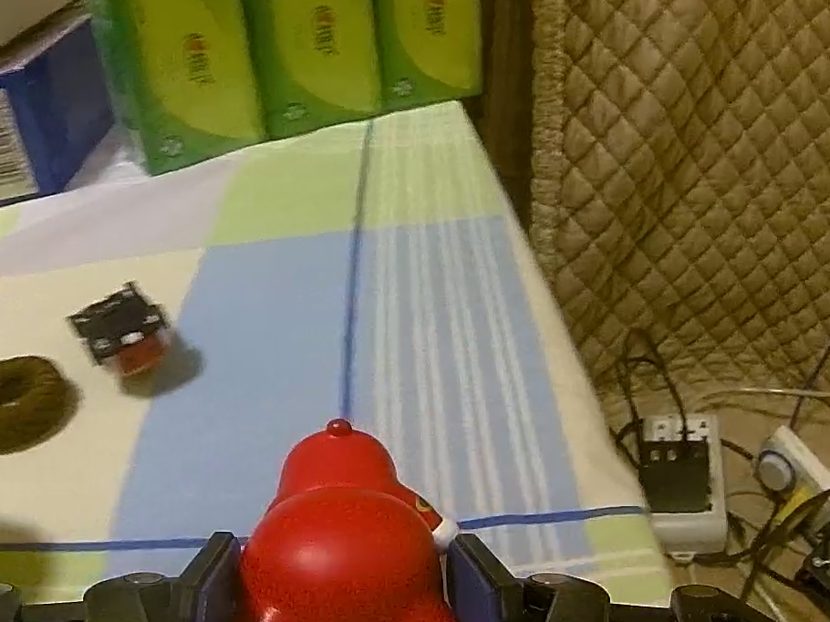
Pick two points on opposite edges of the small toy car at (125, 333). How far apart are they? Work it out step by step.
Actual size ≈ 3.2 cm
Opposite edges: (90, 354), (162, 313)
Size in pixels = sqrt((162 - 90)^2 + (354 - 313)^2) = 83 px
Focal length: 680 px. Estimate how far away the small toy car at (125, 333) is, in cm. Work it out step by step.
Distance from the camera = focal length * actual size / size in pixels = 680 * 3.2 / 83 = 26.2 cm
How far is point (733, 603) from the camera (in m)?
0.079
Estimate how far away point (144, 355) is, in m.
0.245
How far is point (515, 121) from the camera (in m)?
0.513
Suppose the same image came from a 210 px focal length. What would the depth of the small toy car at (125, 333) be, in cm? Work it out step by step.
Distance from the camera = focal length * actual size / size in pixels = 210 * 3.2 / 83 = 8.1 cm
